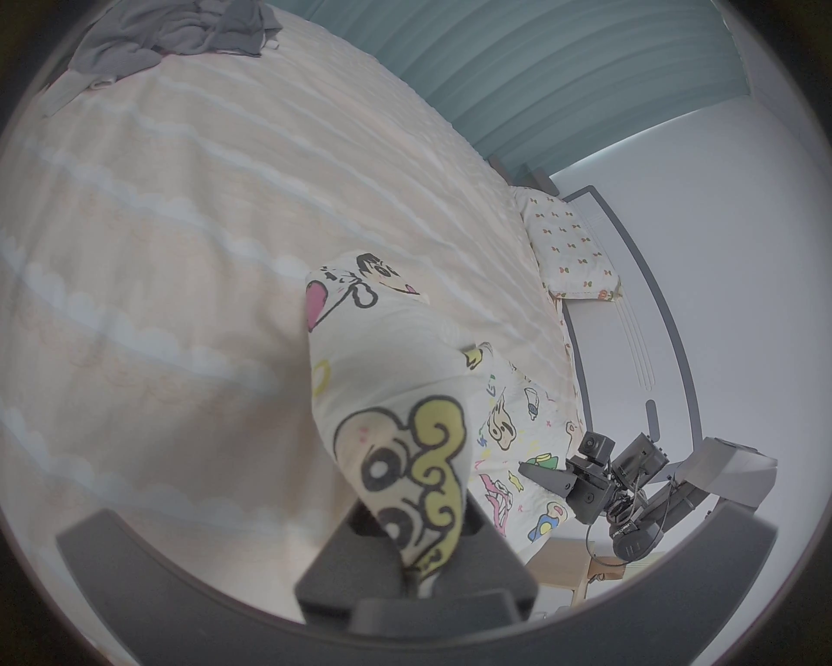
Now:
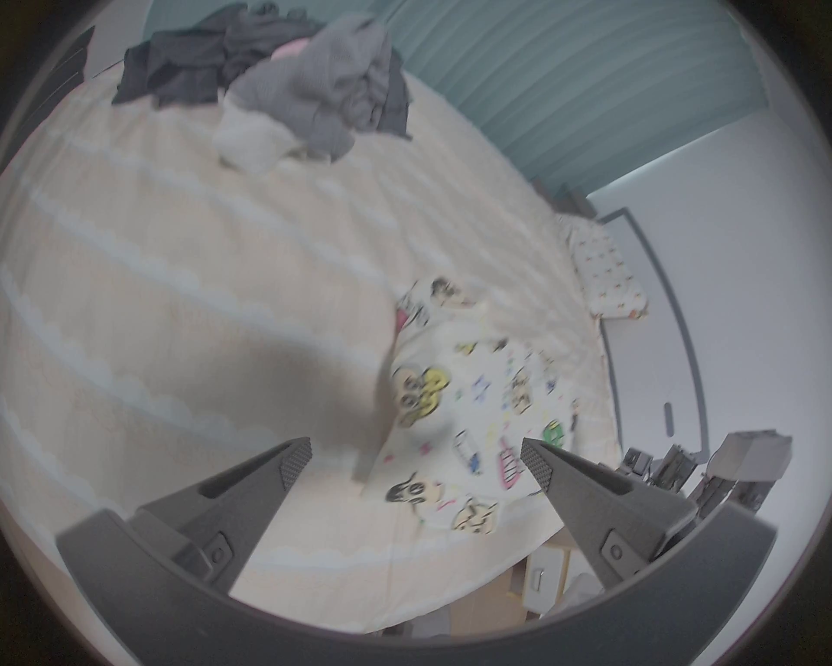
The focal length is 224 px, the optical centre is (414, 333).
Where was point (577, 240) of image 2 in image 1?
[534, 212]
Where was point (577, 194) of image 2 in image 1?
[538, 174]
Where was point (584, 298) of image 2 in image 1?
[541, 273]
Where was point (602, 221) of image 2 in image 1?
[566, 199]
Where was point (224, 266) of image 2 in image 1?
out of view
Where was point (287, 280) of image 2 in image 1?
out of view
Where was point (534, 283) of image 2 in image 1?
[429, 208]
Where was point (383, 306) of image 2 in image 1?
moved
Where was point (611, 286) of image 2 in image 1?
[575, 261]
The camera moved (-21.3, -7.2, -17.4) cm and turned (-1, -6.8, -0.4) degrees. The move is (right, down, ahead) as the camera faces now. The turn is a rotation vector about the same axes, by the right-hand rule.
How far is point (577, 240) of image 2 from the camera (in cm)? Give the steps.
In image 1: (534, 212)
Lens distortion: too large to triangulate
Depth by eye ~ 96.6 cm
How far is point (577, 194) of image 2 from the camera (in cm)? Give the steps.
In image 1: (538, 174)
Lens distortion: too large to triangulate
Depth by eye ~ 123.8 cm
